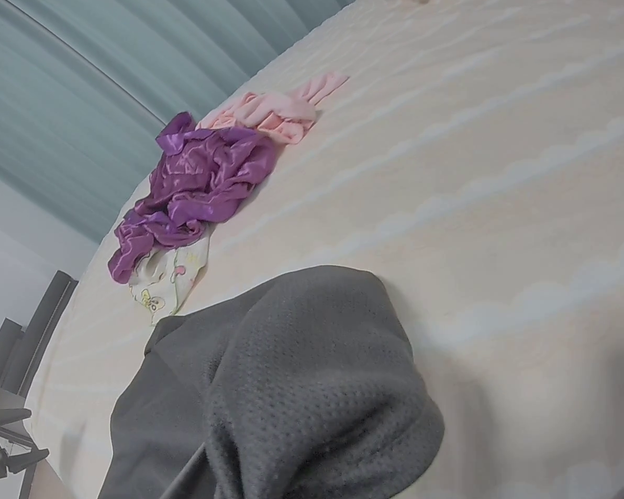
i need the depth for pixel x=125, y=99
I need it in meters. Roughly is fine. approx. 1.31 meters
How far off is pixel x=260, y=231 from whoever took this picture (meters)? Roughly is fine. approx. 0.27 meters
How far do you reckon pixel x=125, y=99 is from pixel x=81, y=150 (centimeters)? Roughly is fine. approx. 60 centimeters
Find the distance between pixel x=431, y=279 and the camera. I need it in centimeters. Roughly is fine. approx. 14 centimeters
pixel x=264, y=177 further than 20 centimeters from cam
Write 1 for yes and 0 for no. 1
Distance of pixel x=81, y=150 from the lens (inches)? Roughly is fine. approx. 58 inches
